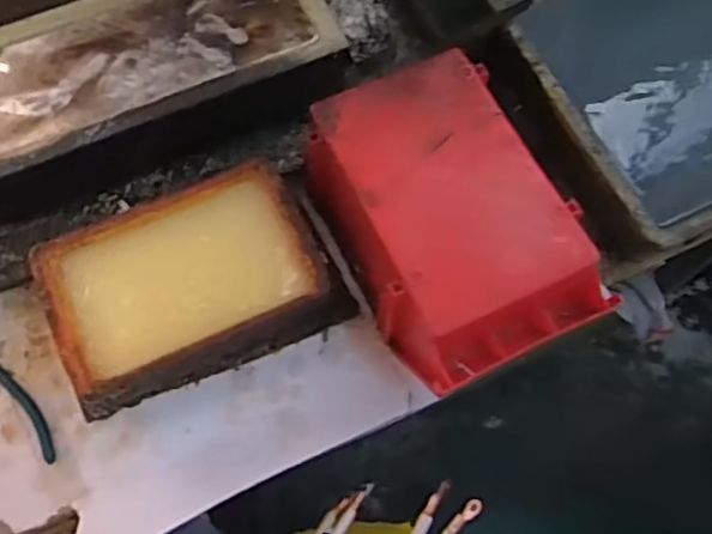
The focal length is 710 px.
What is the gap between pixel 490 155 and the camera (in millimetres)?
537

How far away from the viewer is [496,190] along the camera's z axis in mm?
527

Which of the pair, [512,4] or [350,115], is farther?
[512,4]

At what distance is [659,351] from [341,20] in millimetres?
1238

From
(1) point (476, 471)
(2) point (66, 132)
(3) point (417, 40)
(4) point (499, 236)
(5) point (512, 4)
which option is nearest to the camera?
(4) point (499, 236)

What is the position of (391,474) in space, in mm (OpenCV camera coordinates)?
(69, 408, 1395)

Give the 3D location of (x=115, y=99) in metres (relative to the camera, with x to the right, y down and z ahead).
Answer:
(-0.196, -0.136, 0.581)

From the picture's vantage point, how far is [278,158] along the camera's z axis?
662mm

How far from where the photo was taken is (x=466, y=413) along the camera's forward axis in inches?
55.32

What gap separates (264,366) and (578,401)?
1.33 m

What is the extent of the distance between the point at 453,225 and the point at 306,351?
167mm

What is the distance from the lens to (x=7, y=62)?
59.3 cm

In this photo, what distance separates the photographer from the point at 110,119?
22.60 inches

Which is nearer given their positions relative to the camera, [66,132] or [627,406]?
[66,132]

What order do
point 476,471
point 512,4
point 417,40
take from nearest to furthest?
point 512,4
point 417,40
point 476,471

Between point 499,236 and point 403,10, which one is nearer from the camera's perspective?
point 499,236

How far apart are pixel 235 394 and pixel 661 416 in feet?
4.06

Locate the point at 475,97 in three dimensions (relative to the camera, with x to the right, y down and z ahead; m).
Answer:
(0.094, -0.134, 0.561)

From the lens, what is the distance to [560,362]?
1618mm

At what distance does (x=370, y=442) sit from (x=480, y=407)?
0.23 metres

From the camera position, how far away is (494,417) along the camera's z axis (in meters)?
1.44

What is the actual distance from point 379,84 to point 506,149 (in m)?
0.11

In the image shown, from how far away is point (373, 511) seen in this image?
137.4 centimetres
